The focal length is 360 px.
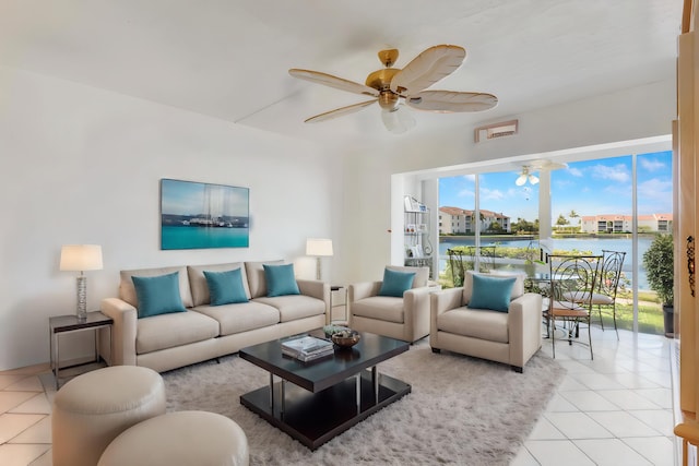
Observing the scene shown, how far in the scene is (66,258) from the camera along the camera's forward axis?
3.17 metres

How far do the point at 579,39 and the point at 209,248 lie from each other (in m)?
4.31

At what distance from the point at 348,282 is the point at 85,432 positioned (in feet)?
15.4

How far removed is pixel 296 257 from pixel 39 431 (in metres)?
3.57

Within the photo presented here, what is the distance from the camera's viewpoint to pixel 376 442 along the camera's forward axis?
2.20 m

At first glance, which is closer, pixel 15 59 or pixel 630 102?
pixel 15 59

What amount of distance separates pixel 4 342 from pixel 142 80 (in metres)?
2.71

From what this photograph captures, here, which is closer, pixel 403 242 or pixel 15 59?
pixel 15 59

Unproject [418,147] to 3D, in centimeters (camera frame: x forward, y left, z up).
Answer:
(542, -105, 129)

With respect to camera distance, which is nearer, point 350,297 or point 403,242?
point 350,297

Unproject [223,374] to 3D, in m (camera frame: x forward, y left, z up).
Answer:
(3.25, 1.14, -1.29)

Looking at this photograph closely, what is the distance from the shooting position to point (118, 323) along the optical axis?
3.06 metres

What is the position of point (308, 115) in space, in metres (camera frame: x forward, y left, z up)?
(4.48, 0.51, 1.47)

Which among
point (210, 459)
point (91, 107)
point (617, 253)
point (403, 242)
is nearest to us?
point (210, 459)

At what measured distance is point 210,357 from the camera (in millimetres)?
3488

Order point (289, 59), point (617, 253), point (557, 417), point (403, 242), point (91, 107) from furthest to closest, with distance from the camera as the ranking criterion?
1. point (403, 242)
2. point (617, 253)
3. point (91, 107)
4. point (289, 59)
5. point (557, 417)

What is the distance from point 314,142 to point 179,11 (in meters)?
3.46

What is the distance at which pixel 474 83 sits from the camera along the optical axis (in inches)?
136

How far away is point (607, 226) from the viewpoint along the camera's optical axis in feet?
16.5

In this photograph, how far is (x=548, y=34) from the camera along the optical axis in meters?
2.65

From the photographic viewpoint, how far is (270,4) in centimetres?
233

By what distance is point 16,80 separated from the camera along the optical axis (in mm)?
3260

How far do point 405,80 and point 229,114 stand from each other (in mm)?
2836
